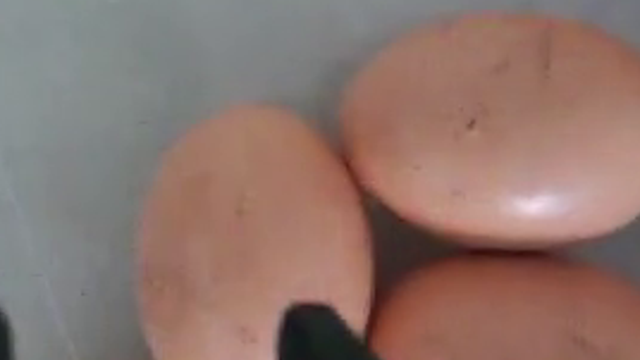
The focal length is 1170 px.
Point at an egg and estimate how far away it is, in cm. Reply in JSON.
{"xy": [256, 225], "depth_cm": 19.5}
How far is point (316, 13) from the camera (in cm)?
24.0
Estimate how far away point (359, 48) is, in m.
0.24
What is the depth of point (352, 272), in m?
0.20
